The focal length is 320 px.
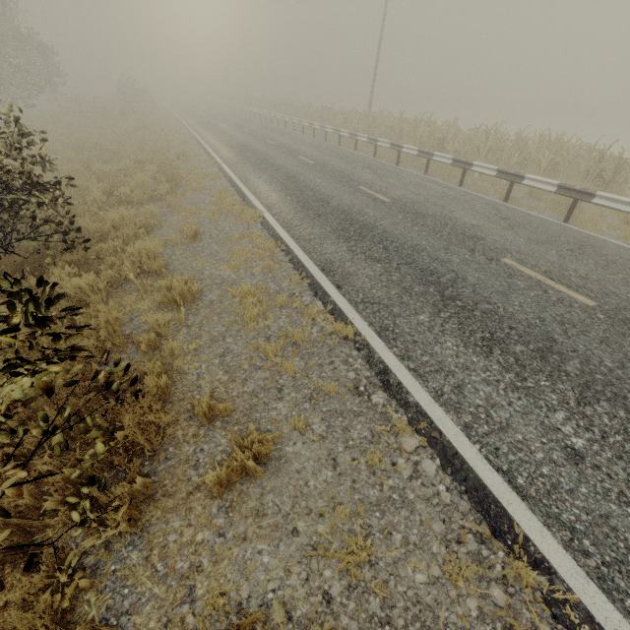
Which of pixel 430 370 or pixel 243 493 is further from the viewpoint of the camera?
pixel 430 370

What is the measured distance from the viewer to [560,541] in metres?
2.47

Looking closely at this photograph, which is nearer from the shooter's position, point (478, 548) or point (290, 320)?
point (478, 548)

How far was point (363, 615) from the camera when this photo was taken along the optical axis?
2.22 metres

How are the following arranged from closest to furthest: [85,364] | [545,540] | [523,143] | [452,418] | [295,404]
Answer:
[545,540], [452,418], [295,404], [85,364], [523,143]

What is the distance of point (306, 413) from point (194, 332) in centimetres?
223

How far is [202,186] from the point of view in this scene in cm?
1109

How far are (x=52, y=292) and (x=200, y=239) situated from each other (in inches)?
204

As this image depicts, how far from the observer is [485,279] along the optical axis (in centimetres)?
564

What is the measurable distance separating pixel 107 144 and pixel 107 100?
1543 cm

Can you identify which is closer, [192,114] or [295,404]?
[295,404]

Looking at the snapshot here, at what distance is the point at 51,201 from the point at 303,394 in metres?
5.95

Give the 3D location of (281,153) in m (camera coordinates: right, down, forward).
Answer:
(-1.68, -8.02, 15.61)

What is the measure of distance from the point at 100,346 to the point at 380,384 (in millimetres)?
3736

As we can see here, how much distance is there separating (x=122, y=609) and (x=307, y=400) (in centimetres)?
225

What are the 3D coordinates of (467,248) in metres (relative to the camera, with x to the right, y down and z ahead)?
(3.23, -1.41, 6.68)

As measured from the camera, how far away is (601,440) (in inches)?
123

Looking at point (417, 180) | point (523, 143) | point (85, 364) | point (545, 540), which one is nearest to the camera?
point (545, 540)

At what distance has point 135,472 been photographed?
2832 millimetres

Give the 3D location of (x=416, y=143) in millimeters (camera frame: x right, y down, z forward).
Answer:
(5114, -8623, 15812)

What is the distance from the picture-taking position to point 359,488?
2924mm

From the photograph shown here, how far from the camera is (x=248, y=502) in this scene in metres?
2.81

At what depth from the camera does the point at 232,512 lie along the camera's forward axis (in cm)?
274
